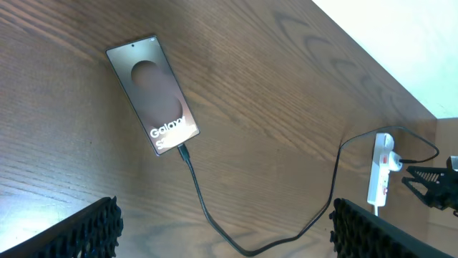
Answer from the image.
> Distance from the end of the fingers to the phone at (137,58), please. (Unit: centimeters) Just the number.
30.1
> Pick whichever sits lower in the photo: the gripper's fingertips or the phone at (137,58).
the gripper's fingertips
